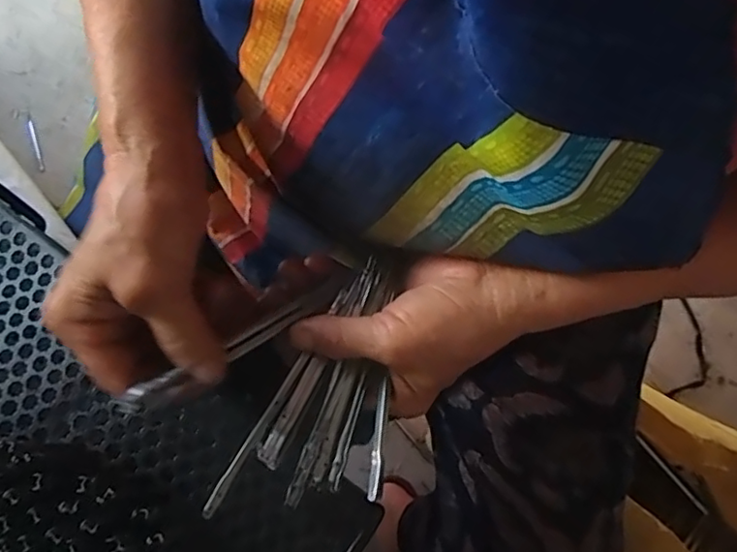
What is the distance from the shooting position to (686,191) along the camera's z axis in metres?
0.198

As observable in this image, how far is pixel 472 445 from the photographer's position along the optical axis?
44.4 cm

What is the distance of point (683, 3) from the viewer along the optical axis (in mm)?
163

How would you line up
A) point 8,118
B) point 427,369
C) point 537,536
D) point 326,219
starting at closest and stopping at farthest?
point 427,369 → point 326,219 → point 537,536 → point 8,118

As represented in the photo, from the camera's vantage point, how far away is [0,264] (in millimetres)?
339

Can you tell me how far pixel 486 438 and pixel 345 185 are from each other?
0.238 metres

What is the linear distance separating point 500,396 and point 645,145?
276 millimetres

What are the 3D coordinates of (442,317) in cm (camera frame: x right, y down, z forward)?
(3.5, 2.0, 28.5)

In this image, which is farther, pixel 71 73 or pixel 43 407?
pixel 71 73

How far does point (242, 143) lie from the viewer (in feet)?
1.148

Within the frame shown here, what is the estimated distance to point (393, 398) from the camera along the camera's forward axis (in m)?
0.311

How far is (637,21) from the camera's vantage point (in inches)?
6.18

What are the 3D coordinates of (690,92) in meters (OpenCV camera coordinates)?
(0.094, -0.054, 0.175)

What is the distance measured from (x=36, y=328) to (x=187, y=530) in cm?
14.1

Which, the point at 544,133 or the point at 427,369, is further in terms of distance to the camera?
the point at 427,369

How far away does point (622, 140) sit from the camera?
0.179 meters

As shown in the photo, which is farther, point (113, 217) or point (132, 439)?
point (132, 439)

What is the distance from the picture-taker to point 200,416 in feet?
1.036

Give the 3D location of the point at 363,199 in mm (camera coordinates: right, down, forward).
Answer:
(-3, -38, 290)

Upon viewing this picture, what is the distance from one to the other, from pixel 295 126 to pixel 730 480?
0.729 m

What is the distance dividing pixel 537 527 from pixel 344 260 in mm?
224

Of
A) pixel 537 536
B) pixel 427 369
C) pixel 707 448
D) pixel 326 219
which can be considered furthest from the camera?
pixel 707 448

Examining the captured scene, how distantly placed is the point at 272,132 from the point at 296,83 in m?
0.048
